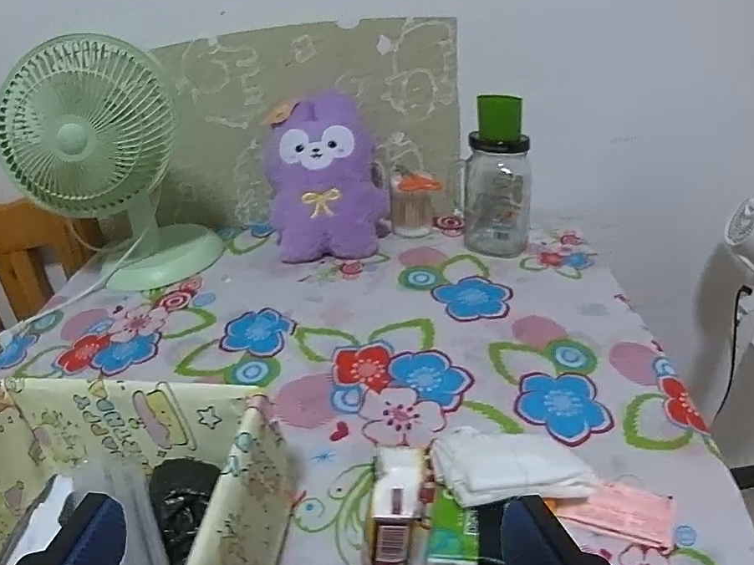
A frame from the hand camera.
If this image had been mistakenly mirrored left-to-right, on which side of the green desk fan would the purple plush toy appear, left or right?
left
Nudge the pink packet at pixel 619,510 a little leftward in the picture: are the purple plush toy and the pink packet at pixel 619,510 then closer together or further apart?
closer together
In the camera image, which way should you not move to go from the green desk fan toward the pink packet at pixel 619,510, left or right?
left
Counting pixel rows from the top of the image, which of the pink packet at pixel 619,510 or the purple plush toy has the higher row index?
the pink packet
